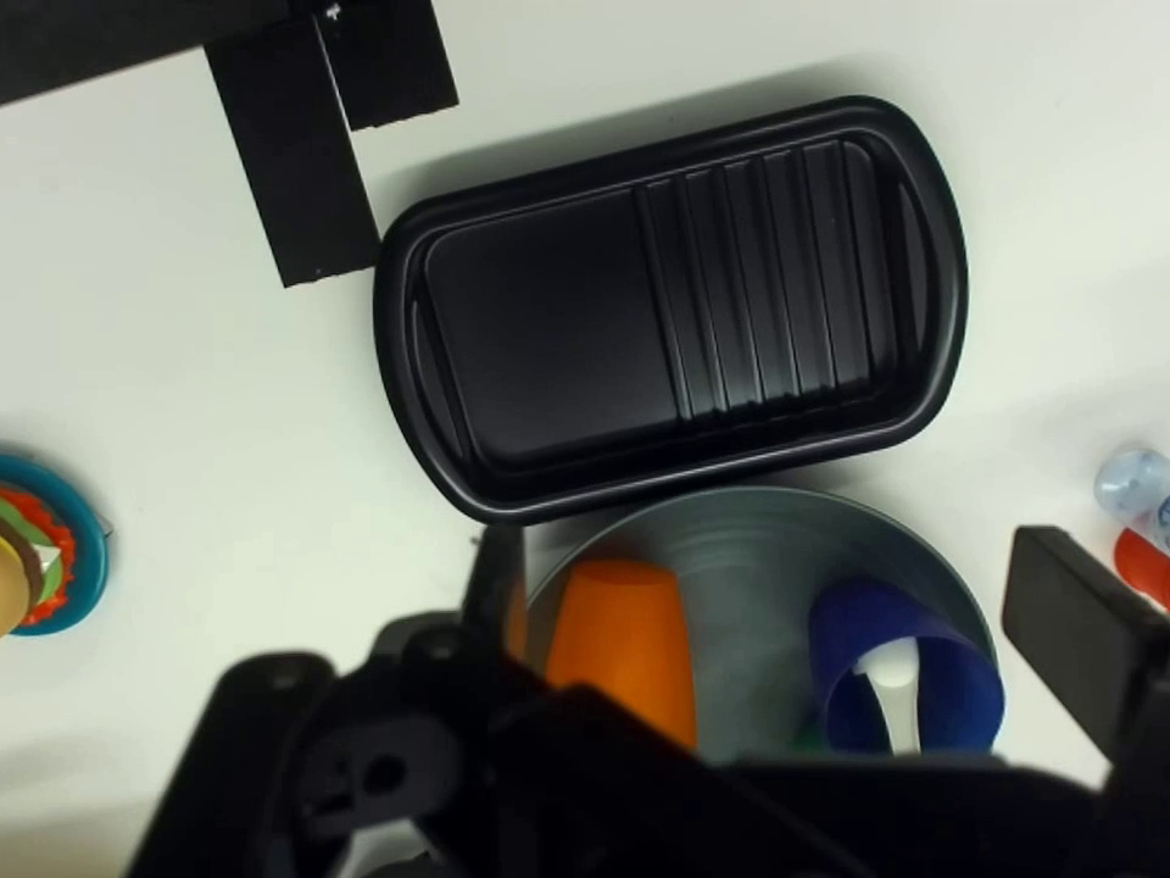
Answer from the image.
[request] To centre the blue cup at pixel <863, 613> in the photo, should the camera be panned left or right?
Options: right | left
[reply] right
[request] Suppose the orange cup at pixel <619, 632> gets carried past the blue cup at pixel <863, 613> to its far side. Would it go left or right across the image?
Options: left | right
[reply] right
